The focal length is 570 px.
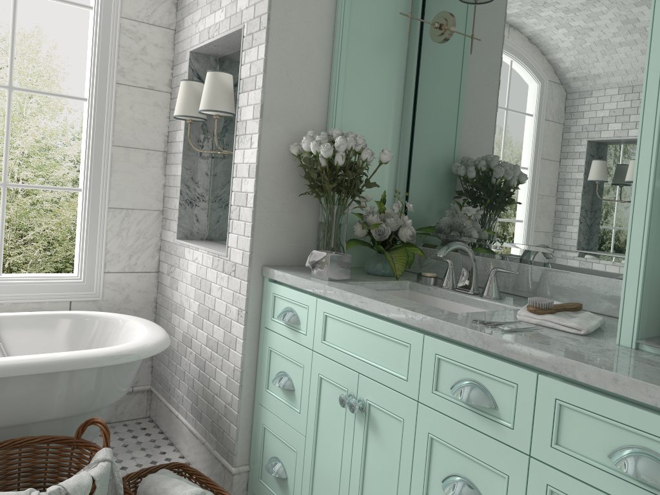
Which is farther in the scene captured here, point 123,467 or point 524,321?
point 123,467

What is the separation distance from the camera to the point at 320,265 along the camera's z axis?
2.35m

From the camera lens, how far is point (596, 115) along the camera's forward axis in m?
2.09

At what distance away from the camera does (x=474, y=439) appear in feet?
5.18

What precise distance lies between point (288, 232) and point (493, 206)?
3.06 feet

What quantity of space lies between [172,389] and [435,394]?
2.05m

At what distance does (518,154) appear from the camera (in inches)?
92.9

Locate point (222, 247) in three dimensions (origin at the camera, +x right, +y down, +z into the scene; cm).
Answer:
(-57, 13, 306)

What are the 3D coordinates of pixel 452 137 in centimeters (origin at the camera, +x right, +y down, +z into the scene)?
(57, -40, 266)

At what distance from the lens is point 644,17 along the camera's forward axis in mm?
1962

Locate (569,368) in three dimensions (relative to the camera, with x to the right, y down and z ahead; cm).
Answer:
(57, 34, 135)

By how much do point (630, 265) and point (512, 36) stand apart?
4.14ft

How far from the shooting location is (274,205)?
2625 millimetres

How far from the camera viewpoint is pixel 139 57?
11.2ft

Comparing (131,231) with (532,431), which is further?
(131,231)

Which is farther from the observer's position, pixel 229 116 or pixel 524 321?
pixel 229 116

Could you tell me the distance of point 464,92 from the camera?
8.58 feet

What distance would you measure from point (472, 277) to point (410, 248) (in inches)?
16.1

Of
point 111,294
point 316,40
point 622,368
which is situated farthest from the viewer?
point 111,294

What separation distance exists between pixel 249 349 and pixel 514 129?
151 cm

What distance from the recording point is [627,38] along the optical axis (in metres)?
2.01

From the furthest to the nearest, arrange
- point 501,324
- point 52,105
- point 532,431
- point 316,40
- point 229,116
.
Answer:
point 52,105 → point 229,116 → point 316,40 → point 501,324 → point 532,431

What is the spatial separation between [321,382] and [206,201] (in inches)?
62.5
